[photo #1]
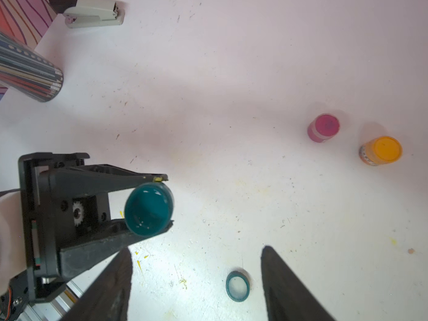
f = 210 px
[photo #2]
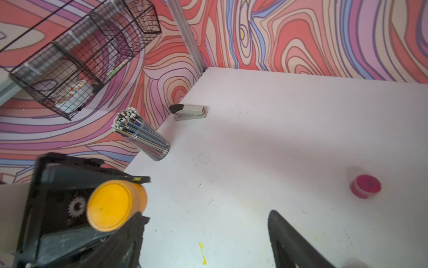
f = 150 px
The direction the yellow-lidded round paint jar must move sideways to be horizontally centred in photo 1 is left.
